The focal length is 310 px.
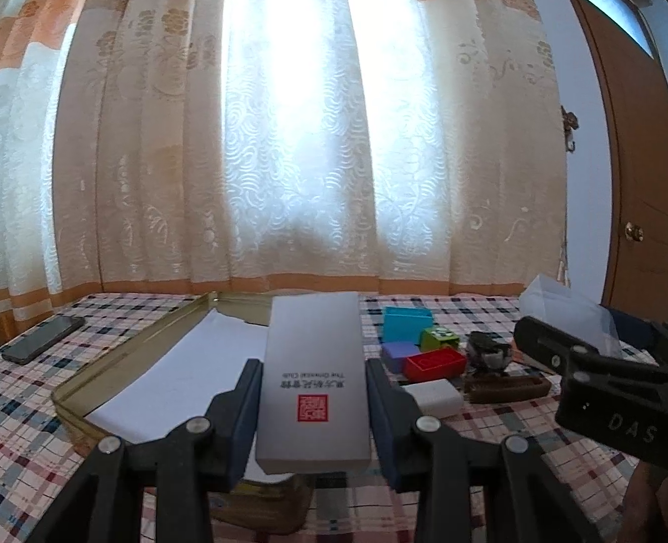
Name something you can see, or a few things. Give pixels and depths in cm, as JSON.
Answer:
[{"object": "teal block", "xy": [407, 323], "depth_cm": 36.6}, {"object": "long grey box", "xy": [313, 388], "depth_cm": 10.5}, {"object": "gold tin", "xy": [73, 388], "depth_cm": 16.0}]

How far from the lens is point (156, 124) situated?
17.89 inches

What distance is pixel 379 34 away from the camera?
17.46 inches

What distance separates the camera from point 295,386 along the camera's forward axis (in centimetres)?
10.5

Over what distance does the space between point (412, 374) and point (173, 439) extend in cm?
25.9

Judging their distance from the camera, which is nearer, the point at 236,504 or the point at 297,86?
the point at 236,504

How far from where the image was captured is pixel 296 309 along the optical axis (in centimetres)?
13.3

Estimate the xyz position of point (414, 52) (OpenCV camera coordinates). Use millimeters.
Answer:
(158, -415, 451)

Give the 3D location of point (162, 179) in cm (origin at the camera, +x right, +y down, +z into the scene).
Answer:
(-31.9, -17.9, 49.1)

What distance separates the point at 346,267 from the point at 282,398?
0.47m

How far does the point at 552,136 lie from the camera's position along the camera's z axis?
49.6cm

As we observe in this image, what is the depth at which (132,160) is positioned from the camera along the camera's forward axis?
470mm

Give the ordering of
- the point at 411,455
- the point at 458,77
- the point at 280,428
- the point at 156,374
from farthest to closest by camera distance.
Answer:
the point at 458,77 > the point at 156,374 > the point at 280,428 > the point at 411,455

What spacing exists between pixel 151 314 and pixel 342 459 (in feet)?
1.54

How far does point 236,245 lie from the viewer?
52.9cm

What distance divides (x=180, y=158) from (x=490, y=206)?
23.54 inches

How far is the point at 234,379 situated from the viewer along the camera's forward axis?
0.27 meters
